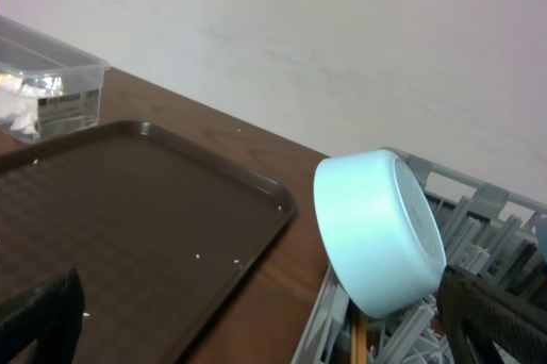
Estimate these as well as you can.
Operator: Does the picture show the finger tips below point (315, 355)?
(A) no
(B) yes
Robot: (A) no
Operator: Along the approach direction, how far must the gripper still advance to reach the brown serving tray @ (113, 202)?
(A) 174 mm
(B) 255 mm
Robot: (B) 255 mm
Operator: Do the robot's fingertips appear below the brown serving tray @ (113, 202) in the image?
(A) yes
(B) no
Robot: (A) yes
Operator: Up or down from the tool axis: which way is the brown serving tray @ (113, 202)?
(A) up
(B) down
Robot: (B) down
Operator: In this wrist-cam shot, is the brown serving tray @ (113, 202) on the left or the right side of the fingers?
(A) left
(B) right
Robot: (A) left
